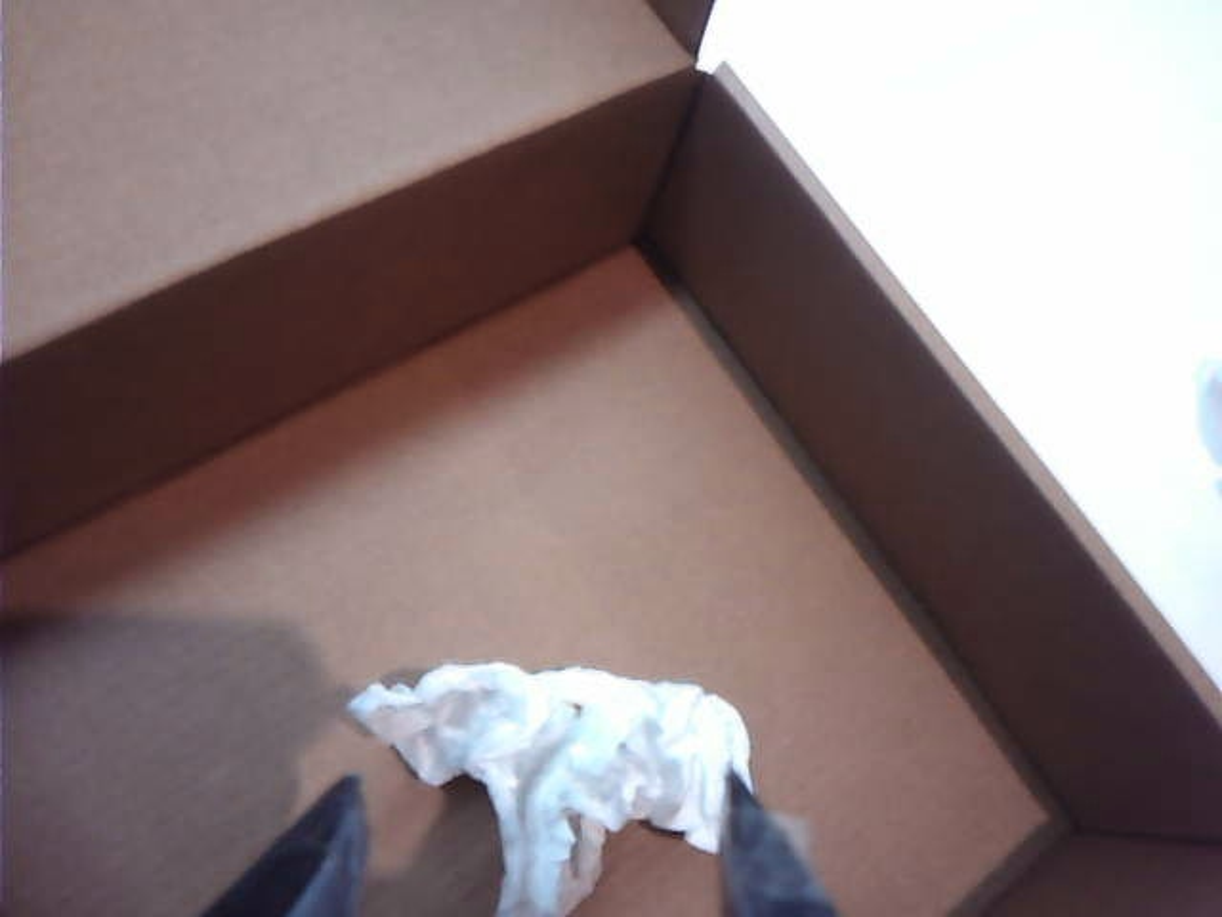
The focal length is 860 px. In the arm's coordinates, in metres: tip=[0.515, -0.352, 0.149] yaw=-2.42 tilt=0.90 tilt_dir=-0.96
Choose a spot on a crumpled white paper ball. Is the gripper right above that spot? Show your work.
Crumpled white paper ball: pixel (562, 749)
Spot straight below the gripper: (521, 811)
Gap right in the image ≈ 0.007 m
Gap up in the image ≈ 0.010 m
Image right, in the arm's axes = (cos(yaw), sin(yaw)) = (cos(-2.42), sin(-2.42)) = (-0.751, -0.661)
Image up, in the arm's axes = (-sin(yaw), cos(yaw)) = (0.661, -0.751)
Move = gap right * image right + gap up * image up = 0.007 * (-0.751, -0.661) + 0.010 * (0.661, -0.751) = (0.001, -0.012) m
New position = tip + move = (0.515, -0.352) + (0.001, -0.012) = (0.516, -0.364) m
Length of the move = sqrt(0.001^2 + (-0.012)^2) = 0.012 m
Lined up (within 0.02 m)? 0.012 < 0.02, so yes
